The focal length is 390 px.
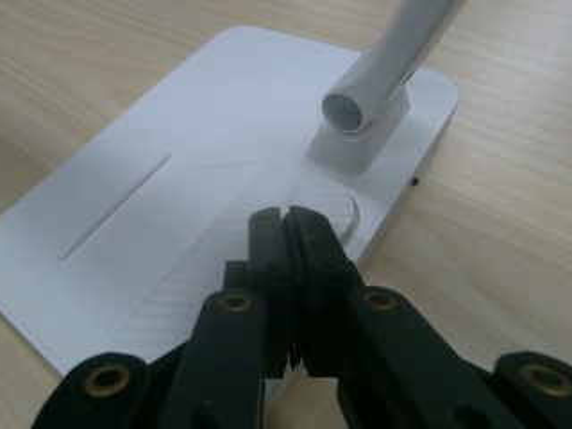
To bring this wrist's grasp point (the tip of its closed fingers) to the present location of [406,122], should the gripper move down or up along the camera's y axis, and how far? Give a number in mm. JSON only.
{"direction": "up", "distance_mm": 41}

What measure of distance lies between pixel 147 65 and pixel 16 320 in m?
0.150

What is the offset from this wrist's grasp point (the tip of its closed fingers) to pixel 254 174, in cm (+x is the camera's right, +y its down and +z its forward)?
(-1.0, -2.1, 3.0)

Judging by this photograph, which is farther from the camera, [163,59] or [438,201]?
[163,59]

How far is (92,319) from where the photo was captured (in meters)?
0.114

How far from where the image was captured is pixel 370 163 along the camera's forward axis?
0.457 feet

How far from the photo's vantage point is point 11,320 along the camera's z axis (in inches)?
4.62

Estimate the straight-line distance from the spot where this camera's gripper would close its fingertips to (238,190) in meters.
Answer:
0.034

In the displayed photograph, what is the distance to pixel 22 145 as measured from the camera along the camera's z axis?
179mm

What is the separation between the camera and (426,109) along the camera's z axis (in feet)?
0.500

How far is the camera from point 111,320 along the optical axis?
113mm

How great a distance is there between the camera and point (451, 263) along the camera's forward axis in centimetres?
13.8

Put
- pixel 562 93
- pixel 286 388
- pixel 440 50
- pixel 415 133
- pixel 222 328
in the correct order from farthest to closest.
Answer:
pixel 440 50 > pixel 562 93 > pixel 415 133 > pixel 286 388 > pixel 222 328

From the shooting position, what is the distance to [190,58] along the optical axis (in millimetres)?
192

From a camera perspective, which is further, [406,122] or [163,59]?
[163,59]

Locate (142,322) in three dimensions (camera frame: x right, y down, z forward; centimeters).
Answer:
(-3.7, 2.8, 9.8)

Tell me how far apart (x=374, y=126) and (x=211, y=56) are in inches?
3.98

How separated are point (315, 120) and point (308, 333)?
10.0cm

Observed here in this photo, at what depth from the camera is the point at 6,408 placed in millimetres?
114

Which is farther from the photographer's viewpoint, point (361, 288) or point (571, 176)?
point (571, 176)

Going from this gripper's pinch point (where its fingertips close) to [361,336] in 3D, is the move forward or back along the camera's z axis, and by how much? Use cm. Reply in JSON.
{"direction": "back", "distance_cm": 4.7}

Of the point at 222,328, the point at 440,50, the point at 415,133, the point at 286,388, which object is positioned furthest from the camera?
the point at 440,50

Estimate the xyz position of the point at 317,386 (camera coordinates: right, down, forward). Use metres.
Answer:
(0.009, 0.051, 0.116)

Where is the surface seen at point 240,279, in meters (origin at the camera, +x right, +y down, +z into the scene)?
(-0.010, 0.014, 0.082)

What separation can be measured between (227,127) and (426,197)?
8.3 cm

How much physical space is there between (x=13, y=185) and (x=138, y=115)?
0.066m

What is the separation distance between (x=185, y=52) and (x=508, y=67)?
0.166 metres
